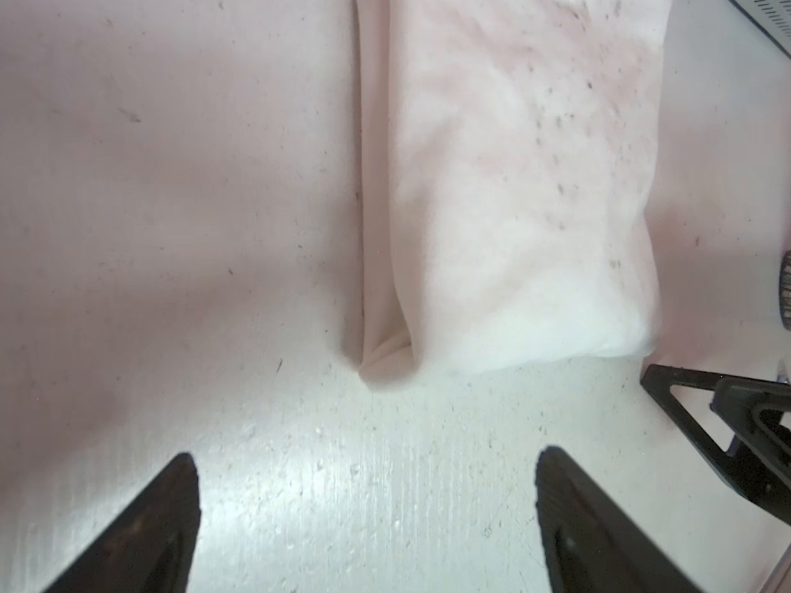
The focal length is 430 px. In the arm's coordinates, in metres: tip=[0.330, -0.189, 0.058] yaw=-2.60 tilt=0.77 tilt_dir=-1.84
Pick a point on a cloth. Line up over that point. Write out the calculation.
Cloth: pixel (515, 7)
Spot straight below the gripper: (271, 418)
Gap right in the picture ≈ 0.079 m
Gap up in the picture ≈ 0.130 m
Picture right, in the arm's axes = (cos(yaw), sin(yaw)) = (cos(-2.60), sin(-2.60)) = (-0.857, -0.516)
Picture up, in the arm's axes = (-sin(yaw), cos(yaw)) = (0.516, -0.857)
Move = gap right × picture right + gap up × picture up = 0.079 × (-0.857, -0.516) + 0.130 × (0.516, -0.857) = (-0.001, -0.152) m
Target = tip + move = (0.330, -0.189) + (-0.001, -0.152) = (0.329, -0.341) m
Length of the move = √((-0.001)² + (-0.152)²) = 0.152 m
Lined up before the move (within 0.02 m)? 0.152 ≥ 0.02, so no
